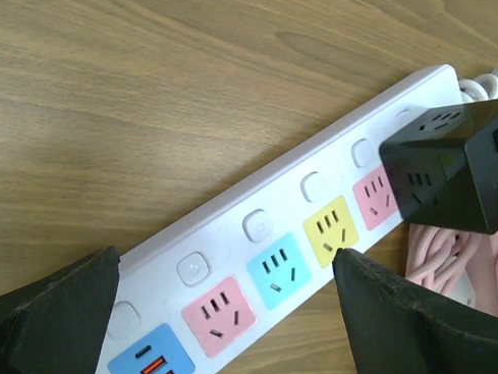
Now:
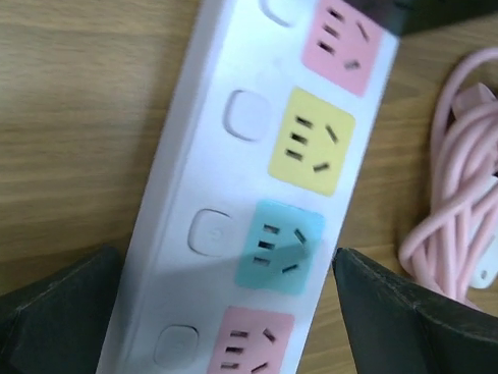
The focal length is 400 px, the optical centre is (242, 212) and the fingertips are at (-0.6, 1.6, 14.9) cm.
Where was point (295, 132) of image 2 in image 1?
[328, 217]
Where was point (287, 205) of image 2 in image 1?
[299, 249]
